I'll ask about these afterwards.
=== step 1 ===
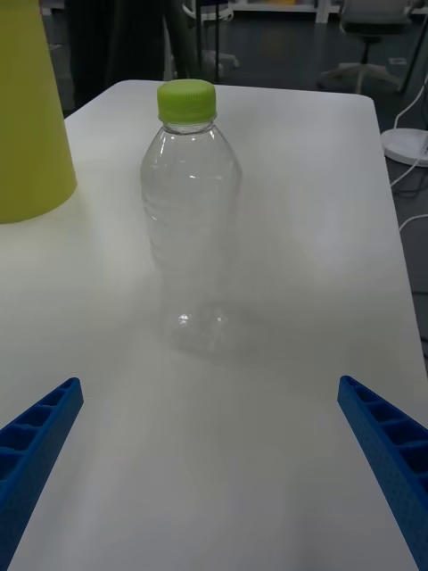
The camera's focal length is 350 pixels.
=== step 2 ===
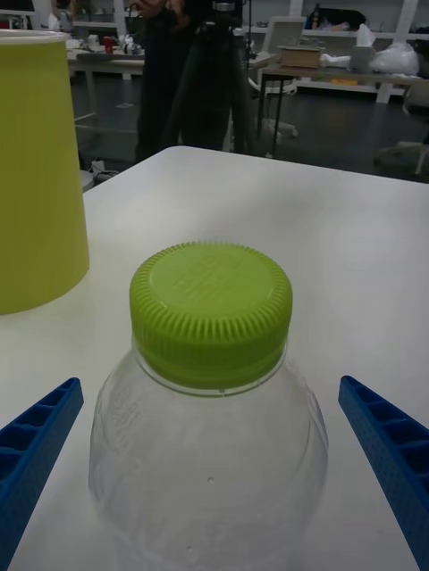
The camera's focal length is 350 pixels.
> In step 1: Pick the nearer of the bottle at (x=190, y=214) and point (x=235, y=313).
bottle at (x=190, y=214)
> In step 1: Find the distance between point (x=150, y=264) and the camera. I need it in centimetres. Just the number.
39.1
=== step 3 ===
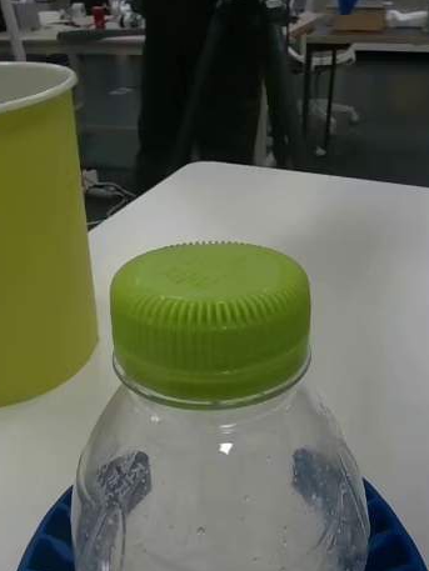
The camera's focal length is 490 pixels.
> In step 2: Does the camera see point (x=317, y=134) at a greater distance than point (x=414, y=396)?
yes
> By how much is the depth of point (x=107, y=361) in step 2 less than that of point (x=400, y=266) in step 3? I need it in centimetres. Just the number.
25.7
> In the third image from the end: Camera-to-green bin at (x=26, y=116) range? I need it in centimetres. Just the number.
38.5
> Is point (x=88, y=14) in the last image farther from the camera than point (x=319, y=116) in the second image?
no
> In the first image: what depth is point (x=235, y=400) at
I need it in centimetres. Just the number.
27.6
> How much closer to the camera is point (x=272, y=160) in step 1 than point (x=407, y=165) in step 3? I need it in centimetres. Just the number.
249.6
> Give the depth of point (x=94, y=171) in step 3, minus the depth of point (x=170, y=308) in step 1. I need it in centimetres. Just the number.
257.4
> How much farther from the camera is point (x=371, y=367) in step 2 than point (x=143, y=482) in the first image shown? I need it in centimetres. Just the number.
7.9
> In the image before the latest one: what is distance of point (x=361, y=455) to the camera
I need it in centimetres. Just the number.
24.9
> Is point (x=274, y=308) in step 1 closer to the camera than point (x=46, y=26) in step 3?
yes
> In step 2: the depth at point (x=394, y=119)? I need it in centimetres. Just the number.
447.7
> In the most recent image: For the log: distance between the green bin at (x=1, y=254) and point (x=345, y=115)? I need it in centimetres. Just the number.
384.8
